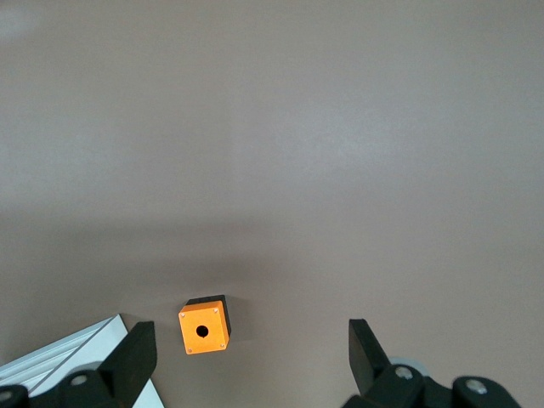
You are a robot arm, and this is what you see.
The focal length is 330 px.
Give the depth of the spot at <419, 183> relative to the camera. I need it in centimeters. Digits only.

59.6

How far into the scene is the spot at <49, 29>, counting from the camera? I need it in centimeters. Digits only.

59.0

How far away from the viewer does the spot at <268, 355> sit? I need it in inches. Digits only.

25.3

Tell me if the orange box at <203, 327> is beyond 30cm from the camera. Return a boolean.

True

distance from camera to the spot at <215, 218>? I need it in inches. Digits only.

24.3

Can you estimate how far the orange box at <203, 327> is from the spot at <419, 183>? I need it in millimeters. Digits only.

469

